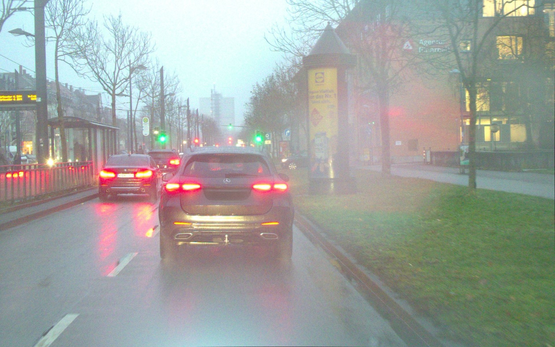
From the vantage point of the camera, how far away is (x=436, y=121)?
77.0 m

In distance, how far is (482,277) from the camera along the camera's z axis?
10.5 metres

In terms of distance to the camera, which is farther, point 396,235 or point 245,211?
point 396,235

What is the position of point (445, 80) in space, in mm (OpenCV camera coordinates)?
(13185, -6879, 76944)

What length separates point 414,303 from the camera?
30.1 feet

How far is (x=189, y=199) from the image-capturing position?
12.9 m

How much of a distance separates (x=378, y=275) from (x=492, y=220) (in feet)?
24.2

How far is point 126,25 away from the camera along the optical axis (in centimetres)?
5069

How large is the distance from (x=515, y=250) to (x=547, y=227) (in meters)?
3.65

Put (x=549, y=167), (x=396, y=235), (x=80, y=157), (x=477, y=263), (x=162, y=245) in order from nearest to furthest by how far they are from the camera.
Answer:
(x=477, y=263) < (x=162, y=245) < (x=396, y=235) < (x=80, y=157) < (x=549, y=167)

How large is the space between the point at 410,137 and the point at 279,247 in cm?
6508

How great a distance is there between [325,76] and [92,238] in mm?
18782

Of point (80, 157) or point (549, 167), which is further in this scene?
point (549, 167)

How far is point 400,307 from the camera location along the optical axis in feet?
30.1

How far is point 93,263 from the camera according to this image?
12.9 metres

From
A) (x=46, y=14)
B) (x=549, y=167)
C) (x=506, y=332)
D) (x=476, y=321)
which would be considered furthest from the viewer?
(x=549, y=167)

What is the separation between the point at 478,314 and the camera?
8370 millimetres

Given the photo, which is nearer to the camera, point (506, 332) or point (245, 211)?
point (506, 332)

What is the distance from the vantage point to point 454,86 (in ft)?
252

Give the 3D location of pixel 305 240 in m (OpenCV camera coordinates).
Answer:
(0.40, 0.92, 12.90)

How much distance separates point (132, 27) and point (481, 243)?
3725cm

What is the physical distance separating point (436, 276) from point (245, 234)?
306 cm

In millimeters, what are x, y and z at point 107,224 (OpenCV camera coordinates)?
(-2160, 699, 12704)
